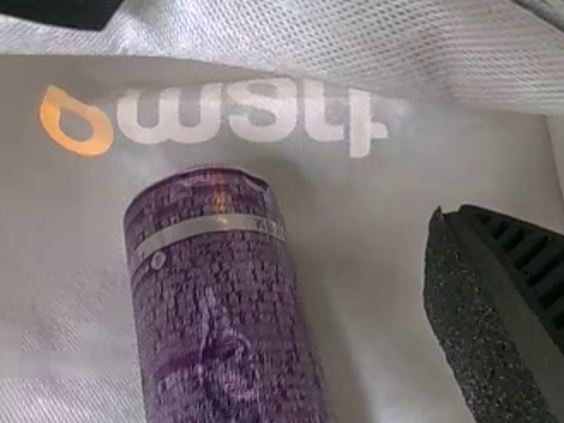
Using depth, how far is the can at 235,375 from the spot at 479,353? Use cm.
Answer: 10.9
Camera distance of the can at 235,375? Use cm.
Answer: 19.3
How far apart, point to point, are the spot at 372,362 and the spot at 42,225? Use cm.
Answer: 13.1
